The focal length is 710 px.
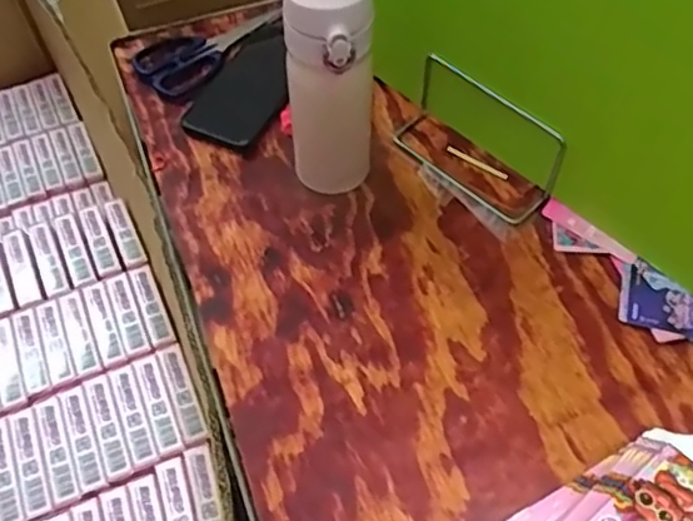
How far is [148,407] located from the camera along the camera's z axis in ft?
1.903

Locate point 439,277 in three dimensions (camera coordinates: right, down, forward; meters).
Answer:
(0.077, 0.014, 0.588)

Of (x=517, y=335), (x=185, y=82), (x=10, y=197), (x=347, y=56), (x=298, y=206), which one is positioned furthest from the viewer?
(x=10, y=197)

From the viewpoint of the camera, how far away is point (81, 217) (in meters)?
0.699

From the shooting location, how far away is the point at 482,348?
55.1 centimetres

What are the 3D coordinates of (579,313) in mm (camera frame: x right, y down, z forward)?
(186, 42, 566)

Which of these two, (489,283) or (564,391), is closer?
(564,391)

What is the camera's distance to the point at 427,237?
0.608 metres

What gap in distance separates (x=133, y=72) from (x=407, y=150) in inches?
11.52

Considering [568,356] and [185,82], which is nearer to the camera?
[568,356]

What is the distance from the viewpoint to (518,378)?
1.755 feet

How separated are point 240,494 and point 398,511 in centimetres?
10.9

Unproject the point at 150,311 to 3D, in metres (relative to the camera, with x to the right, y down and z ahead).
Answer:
(-0.175, 0.045, 0.634)

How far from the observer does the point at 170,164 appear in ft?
2.165

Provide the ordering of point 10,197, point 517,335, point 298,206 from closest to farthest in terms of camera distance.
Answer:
point 517,335
point 298,206
point 10,197

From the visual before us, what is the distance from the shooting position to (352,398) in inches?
20.75

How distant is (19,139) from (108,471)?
1.486 feet

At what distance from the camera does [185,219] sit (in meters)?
0.622

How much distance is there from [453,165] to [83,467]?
40.4cm

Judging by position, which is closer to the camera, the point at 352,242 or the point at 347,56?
the point at 347,56

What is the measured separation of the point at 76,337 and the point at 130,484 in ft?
0.483

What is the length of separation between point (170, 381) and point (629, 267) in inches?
15.47

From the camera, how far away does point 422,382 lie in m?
0.535
